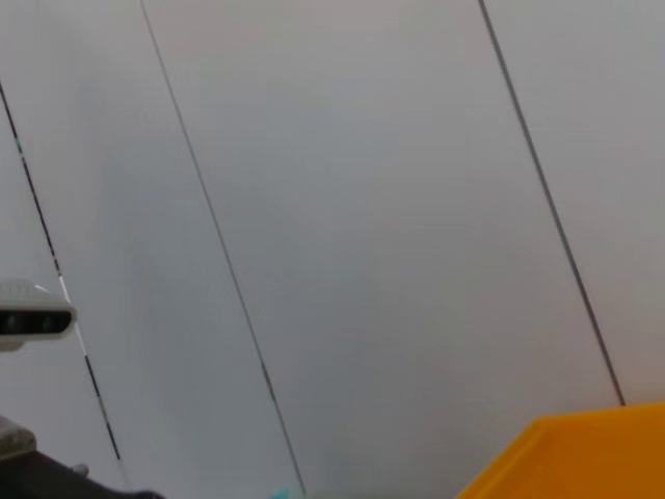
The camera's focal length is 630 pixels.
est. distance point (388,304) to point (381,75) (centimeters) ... 22
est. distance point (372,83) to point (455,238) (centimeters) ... 17
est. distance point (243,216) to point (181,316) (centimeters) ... 20
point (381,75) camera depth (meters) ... 0.59
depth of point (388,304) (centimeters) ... 64
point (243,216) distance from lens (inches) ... 29
